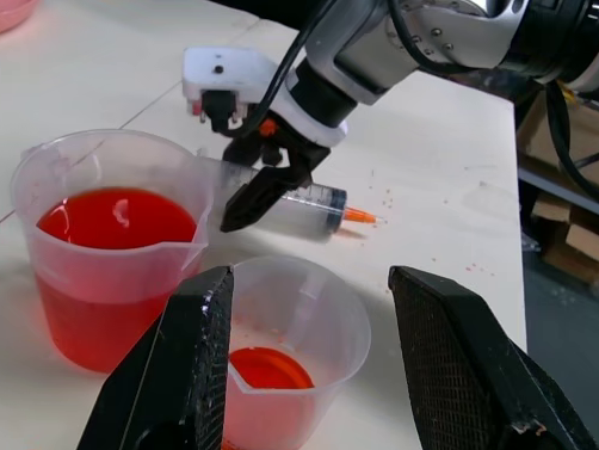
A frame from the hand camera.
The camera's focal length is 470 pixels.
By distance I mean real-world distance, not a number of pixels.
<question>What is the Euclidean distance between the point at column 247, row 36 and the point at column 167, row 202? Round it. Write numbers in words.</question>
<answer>forty-nine centimetres</answer>
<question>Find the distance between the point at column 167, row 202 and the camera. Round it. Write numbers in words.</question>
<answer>twenty-six centimetres</answer>
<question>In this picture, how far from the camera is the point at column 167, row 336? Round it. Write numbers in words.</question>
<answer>seven centimetres</answer>
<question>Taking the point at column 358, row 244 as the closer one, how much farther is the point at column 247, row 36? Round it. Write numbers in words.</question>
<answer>twenty-nine centimetres</answer>
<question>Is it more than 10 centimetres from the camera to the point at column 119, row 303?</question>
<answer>yes</answer>
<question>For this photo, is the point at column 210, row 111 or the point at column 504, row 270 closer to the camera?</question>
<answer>the point at column 210, row 111</answer>
